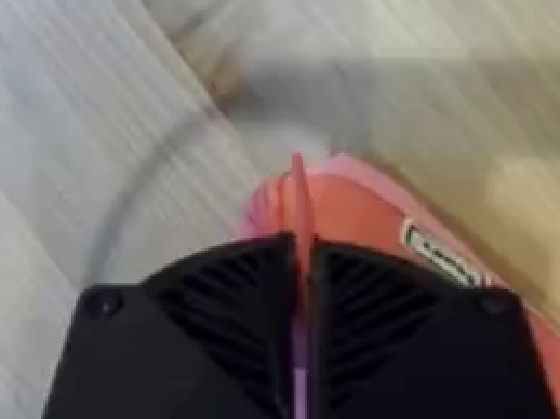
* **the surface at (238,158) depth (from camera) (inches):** 12.4
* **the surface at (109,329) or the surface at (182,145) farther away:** surface at (182,145)
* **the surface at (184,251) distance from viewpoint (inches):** 12.6
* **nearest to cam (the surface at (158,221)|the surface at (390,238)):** surface at (390,238)
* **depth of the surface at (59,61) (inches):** 12.3
